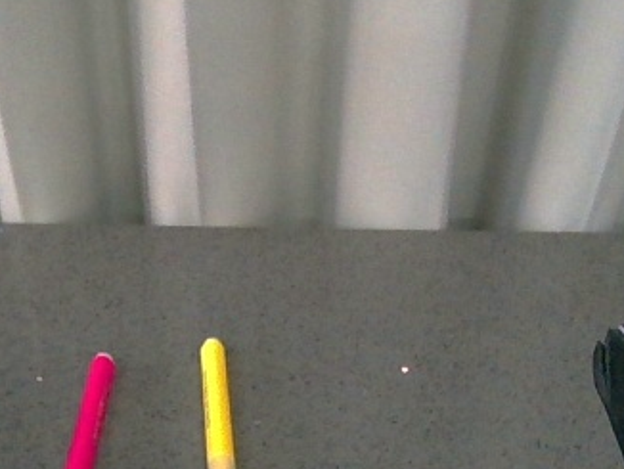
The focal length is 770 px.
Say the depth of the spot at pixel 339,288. 58.7 cm or so.
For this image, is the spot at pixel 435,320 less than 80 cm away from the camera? Yes.
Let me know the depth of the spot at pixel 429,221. Depth: 67.7 cm.
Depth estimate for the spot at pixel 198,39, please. Somewhere near 55.5 cm.
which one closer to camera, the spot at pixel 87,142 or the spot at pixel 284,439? It looks like the spot at pixel 284,439 is nearer.
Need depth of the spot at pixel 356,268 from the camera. It's roughly 61.1 cm from the lens.
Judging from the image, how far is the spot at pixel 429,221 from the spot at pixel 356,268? That's roughly 10.1 cm.
